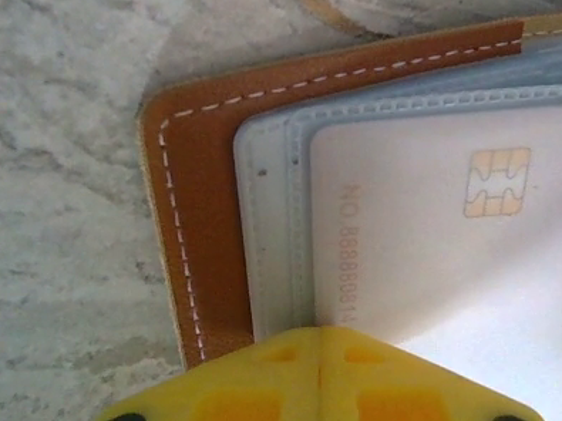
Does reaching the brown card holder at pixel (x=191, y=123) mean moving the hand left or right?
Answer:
left
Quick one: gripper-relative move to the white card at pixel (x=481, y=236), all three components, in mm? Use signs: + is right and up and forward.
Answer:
(25, 23, 2)
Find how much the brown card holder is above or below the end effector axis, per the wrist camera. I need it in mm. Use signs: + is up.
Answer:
45
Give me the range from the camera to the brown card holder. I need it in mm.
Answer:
67
